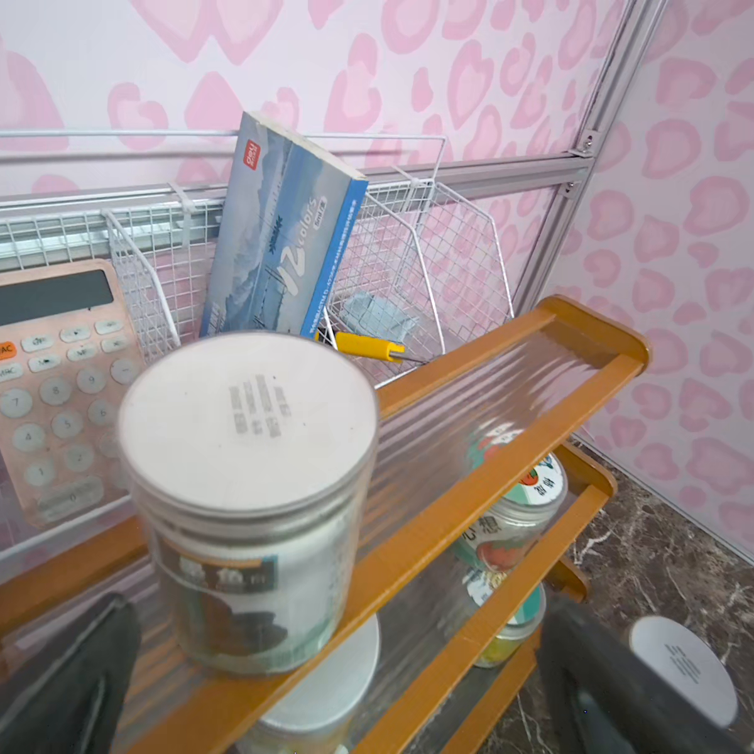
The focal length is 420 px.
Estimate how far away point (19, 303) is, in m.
0.238
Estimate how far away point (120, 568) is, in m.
0.193
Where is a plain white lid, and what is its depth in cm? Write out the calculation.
Pixel: (220, 469)
Opposite edges: (119, 439), (377, 405)
Size in the image = √((377 − 119)² + (439 − 405)²) = 260 px
Physical size ≈ 7.8 cm
Distance from the camera = focal length × physical size ÷ size in the image = 420 × 7.8 ÷ 260 = 12.6 cm
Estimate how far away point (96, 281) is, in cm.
26.2
